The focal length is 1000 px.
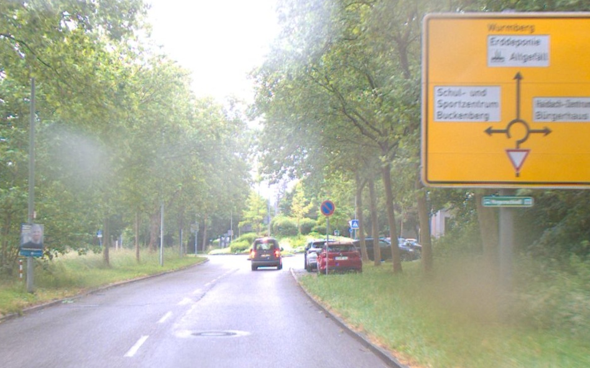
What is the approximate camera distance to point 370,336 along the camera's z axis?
1524 cm

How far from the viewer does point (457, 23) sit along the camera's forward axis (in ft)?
50.9

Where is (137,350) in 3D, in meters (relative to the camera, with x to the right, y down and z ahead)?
(-2.25, 2.26, 14.12)

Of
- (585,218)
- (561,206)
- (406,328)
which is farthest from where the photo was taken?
(561,206)

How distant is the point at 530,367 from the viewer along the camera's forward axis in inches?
414

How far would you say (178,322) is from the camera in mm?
19051

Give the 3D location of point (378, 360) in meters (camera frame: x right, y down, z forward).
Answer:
(1.08, 2.18, 12.94)

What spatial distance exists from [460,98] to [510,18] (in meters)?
1.37

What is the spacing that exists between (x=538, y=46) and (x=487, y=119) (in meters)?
1.29

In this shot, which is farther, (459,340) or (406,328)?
(406,328)

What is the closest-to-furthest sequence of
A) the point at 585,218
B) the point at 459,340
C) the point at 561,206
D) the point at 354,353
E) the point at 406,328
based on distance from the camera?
the point at 459,340
the point at 354,353
the point at 406,328
the point at 585,218
the point at 561,206

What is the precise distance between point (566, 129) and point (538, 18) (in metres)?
1.66

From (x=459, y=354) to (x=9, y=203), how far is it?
21359 millimetres

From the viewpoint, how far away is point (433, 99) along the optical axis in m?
15.4

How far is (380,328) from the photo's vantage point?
1505 centimetres

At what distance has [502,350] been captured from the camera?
37.2 feet

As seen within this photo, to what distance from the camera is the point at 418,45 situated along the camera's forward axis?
15.4 meters

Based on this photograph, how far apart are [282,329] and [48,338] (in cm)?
403

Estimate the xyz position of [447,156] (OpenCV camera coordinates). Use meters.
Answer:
(2.29, -0.39, 15.28)

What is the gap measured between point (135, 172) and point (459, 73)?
3572 centimetres

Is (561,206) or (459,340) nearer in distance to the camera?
(459,340)

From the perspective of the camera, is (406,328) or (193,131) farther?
(193,131)

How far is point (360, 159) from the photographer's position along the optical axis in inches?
612
